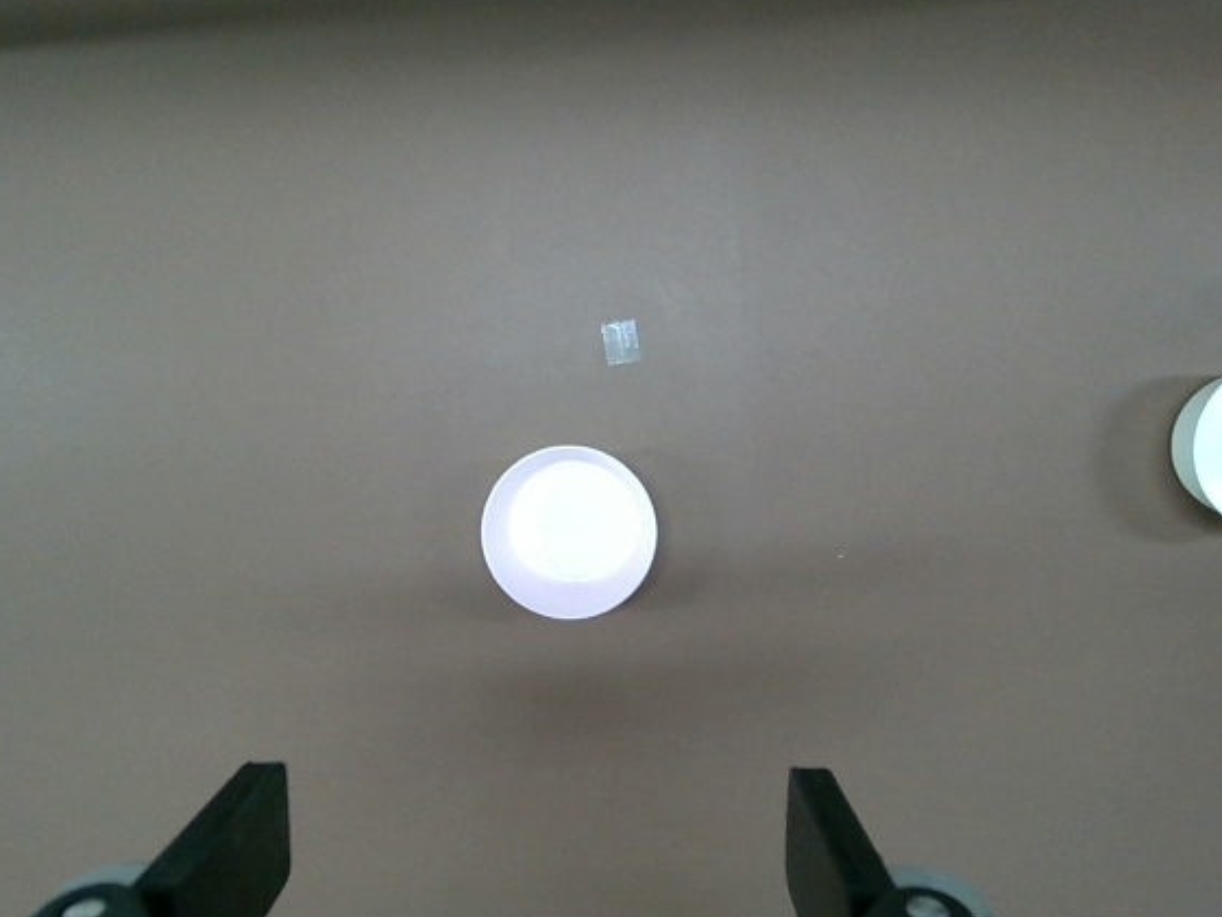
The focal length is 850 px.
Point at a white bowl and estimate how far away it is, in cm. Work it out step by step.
Pixel: (567, 519)
Edges: (482, 533), (656, 533)
Apparent size = 656 - 482 = 174 px
Physical size ~ 12.4 cm
Depth = focal length * physical size / apparent size = 850 * 12.4 / 174 = 60.6 cm
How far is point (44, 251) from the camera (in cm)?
62.8
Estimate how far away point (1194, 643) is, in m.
0.60
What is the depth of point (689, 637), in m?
0.62
